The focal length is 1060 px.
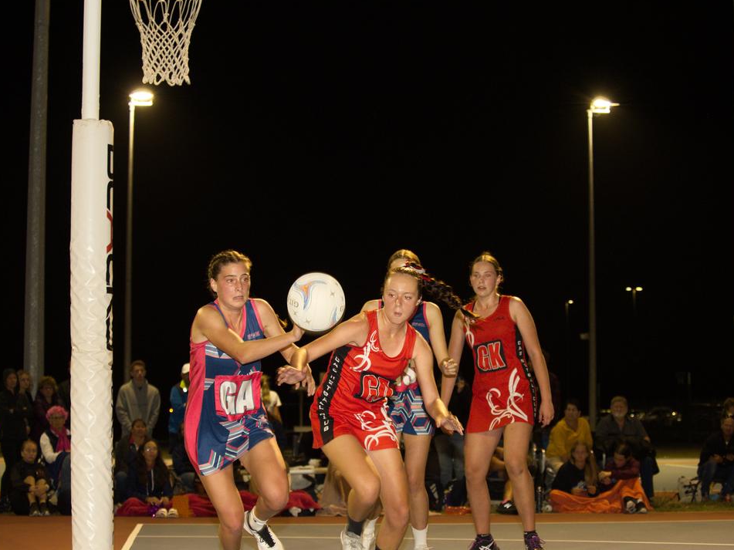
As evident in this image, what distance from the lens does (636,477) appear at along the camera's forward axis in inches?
498

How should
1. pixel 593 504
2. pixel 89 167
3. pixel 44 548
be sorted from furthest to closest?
pixel 593 504 → pixel 44 548 → pixel 89 167

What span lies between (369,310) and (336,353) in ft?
1.51

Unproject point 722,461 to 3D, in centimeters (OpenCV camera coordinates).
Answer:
(472, 248, 1407)

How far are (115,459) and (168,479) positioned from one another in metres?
0.69

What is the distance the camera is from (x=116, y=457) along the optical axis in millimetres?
12610

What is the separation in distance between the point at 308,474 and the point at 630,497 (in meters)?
4.01

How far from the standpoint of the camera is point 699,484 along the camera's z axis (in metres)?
14.1

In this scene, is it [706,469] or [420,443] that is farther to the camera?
[706,469]

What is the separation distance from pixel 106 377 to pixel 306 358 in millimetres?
1171

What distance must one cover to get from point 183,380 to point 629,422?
5.86 m

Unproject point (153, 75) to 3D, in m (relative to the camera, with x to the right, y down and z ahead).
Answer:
(-1.45, -1.36, 7.19)

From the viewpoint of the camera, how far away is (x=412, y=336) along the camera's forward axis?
678 cm

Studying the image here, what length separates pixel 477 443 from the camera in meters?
7.91

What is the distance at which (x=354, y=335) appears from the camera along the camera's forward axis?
21.7 feet

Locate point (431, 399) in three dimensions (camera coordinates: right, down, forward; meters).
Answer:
(0.41, 0.79, 6.68)

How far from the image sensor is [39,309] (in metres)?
13.1

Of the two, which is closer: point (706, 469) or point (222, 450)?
point (222, 450)

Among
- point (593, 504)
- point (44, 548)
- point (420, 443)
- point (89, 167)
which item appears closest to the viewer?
point (89, 167)

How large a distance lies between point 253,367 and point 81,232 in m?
1.36

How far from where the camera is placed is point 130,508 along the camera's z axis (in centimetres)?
1192

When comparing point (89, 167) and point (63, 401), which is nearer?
point (89, 167)

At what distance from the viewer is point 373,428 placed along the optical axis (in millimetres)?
6555
